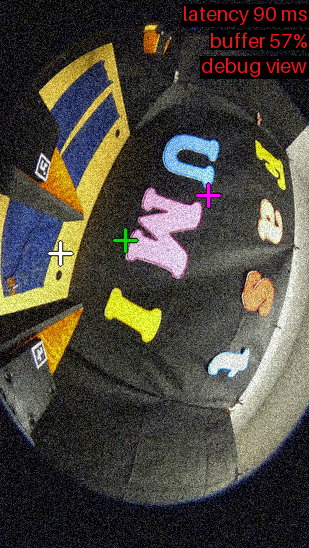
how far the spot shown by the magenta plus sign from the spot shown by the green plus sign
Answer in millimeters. 464 millimetres
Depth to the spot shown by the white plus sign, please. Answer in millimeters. 585 millimetres
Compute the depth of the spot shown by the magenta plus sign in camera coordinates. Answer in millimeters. 626 millimetres
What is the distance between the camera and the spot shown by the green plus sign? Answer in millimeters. 671 millimetres
